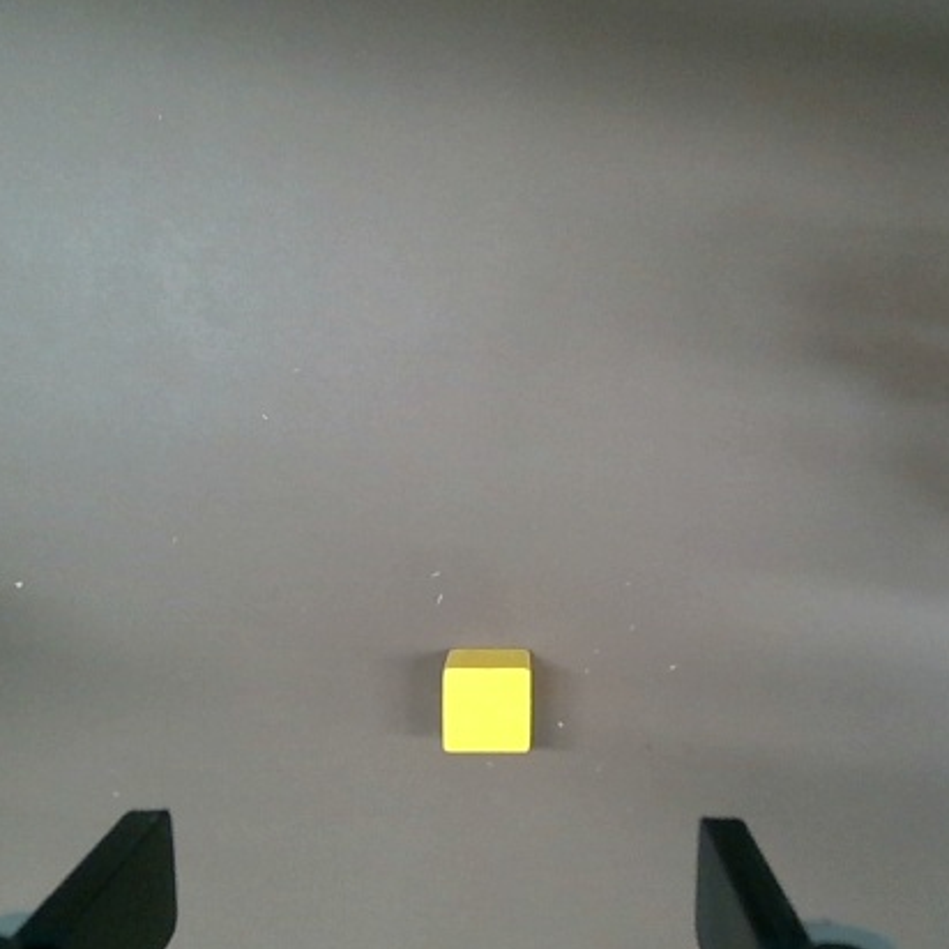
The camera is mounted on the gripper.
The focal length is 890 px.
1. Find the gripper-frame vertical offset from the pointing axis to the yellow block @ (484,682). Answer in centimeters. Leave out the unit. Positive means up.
-7
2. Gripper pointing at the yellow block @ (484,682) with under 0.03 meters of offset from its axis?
Nope
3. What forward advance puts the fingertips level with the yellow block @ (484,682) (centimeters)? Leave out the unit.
33
